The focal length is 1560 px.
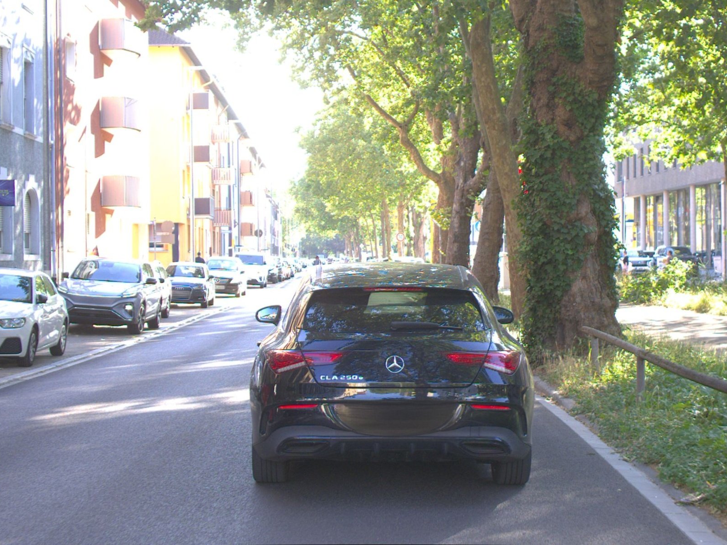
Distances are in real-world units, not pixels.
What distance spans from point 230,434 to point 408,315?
4.25 metres

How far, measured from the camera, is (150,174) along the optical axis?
2526 inches

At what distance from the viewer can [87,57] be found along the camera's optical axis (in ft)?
165

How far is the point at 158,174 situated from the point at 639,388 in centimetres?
5221

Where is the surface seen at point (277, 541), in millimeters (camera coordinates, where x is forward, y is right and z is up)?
(8312, -457, -1425)

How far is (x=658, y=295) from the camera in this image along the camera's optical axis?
40.1 metres

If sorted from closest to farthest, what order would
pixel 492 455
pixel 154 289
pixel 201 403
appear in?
pixel 492 455
pixel 201 403
pixel 154 289

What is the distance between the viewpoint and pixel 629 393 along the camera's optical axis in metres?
15.1

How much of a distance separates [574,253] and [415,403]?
10760 millimetres

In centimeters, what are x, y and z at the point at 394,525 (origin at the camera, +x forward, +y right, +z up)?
(878, 17, -142)

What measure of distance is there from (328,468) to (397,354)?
2.54 feet

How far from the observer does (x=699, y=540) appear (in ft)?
28.1

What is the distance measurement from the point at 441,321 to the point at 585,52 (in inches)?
419

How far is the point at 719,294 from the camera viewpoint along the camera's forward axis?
111 feet

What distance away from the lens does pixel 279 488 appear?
9552 millimetres

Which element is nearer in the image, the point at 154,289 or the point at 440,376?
the point at 440,376

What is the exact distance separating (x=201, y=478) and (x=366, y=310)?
202cm

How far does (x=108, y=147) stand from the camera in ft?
176

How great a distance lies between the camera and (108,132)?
53.5 metres

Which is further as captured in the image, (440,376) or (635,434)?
(635,434)

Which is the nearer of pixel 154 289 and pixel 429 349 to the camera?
pixel 429 349

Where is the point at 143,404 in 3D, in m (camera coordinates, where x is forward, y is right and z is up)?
(16.09, -2.27, -1.35)

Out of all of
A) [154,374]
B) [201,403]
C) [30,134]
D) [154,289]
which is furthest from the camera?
[30,134]
